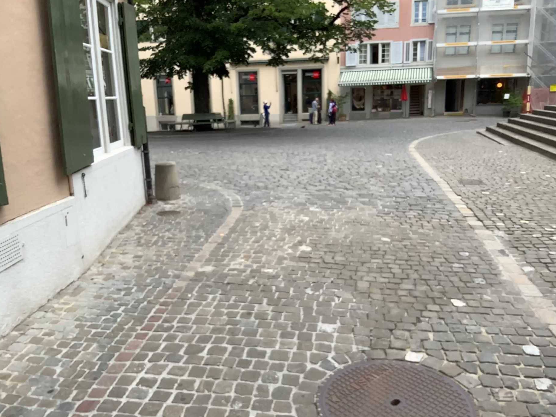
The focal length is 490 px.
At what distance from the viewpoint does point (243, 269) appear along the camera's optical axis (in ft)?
13.0

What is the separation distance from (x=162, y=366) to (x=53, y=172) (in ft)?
5.65

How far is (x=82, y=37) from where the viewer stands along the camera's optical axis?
14.7ft

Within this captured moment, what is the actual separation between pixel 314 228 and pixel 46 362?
2916mm

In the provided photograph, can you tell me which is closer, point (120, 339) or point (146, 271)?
point (120, 339)

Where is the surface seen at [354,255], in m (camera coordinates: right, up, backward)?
(0.67, -0.41, -4.24)

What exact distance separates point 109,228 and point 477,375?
136 inches

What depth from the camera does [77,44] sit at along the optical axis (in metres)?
4.36

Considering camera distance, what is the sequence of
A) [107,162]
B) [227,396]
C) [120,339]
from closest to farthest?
1. [227,396]
2. [120,339]
3. [107,162]

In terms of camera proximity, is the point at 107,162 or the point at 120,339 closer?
the point at 120,339

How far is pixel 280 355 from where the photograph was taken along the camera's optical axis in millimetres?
2690

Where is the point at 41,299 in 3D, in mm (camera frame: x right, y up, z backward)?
(-1598, -612, -3281)

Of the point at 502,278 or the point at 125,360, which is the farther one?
the point at 502,278

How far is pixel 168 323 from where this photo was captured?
3068 mm

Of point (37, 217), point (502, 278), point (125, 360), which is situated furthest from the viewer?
point (502, 278)

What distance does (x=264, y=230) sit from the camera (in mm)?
4934

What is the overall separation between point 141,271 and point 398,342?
82.3 inches

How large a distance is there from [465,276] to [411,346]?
1.23 metres

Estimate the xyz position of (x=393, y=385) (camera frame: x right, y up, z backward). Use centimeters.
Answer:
(57, -87, -240)

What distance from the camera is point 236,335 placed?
2.92m

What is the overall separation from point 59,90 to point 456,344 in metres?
3.45

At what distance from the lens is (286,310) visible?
3231mm

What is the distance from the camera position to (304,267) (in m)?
4.00
